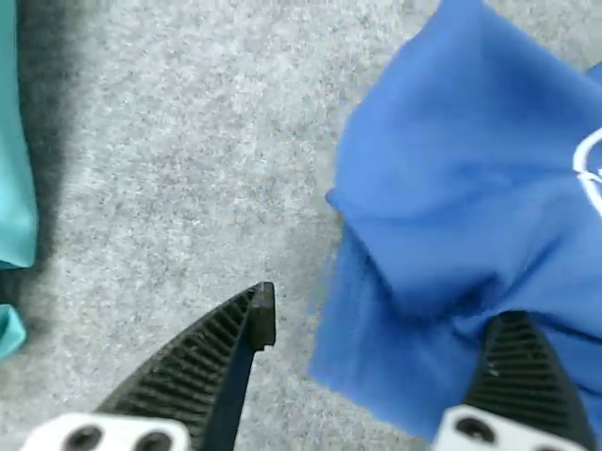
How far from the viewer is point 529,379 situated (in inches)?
3.44

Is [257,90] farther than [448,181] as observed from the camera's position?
Yes

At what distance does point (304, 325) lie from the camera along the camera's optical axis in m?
0.154

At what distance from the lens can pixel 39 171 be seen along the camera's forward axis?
0.154 metres

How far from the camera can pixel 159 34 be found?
6.11 inches

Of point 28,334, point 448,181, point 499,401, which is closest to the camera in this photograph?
point 499,401

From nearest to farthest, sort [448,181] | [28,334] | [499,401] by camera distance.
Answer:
[499,401] < [448,181] < [28,334]

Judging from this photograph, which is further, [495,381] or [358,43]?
[358,43]

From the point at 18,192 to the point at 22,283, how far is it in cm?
3.5

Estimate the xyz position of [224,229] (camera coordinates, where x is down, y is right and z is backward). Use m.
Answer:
(0.003, -0.024, -0.156)

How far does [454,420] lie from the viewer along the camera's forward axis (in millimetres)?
73

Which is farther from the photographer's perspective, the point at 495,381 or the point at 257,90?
the point at 257,90

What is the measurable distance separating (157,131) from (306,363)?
3.91 inches

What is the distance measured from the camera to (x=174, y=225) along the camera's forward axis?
156 mm

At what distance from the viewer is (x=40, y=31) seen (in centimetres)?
15.4

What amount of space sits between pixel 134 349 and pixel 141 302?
17 mm

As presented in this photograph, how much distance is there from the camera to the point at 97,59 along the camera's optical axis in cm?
15.4

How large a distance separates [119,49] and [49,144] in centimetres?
4.2

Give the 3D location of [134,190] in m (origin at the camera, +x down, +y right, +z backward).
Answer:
(-0.011, -0.057, -0.155)

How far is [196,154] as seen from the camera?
0.156 metres

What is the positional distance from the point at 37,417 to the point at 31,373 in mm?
16

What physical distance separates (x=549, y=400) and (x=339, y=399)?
0.278ft

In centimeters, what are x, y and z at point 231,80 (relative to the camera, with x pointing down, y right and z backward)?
(-5.1, -2.2, -15.6)
